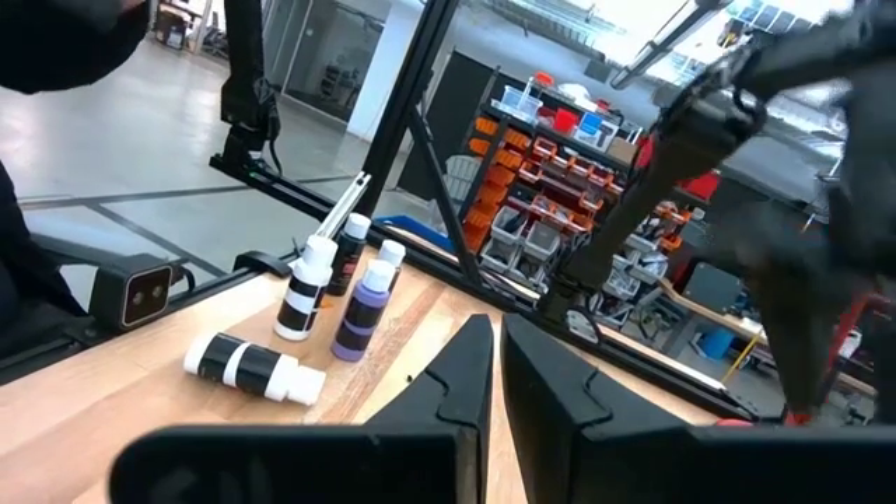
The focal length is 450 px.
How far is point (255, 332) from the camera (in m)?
0.415
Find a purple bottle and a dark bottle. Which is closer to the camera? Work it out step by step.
Purple bottle: pixel (368, 300), depth ~ 41.6 cm
Dark bottle: pixel (353, 237), depth ~ 52.4 cm
Compare the depths: 41.6 < 52.4
Closer: purple bottle
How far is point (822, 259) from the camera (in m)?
0.239
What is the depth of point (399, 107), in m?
0.697
